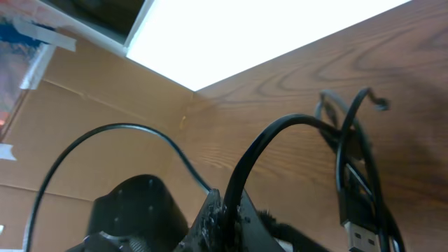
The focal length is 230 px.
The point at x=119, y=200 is thirty-three centimetres above the table.
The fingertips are thirty-two centimetres off the table.
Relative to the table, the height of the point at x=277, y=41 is five centimetres.
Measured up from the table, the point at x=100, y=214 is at thirty-four centimetres.
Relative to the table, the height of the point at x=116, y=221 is thirty-four centimetres.
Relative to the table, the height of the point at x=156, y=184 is thirty-one centimetres.
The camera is thirty-eight centimetres above the table.
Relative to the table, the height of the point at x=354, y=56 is zero centimetres.
